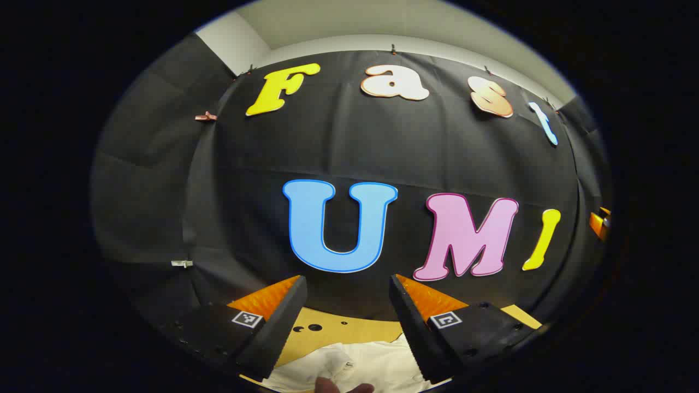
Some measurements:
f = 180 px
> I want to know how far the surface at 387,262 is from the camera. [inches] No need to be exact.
19 in.
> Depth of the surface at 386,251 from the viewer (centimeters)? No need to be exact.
48 cm.
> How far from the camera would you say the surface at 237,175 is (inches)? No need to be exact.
21 in.
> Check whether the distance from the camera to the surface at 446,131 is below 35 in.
Yep.
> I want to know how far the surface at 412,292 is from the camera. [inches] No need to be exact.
4 in.
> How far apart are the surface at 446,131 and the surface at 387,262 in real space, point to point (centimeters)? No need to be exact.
49 cm.
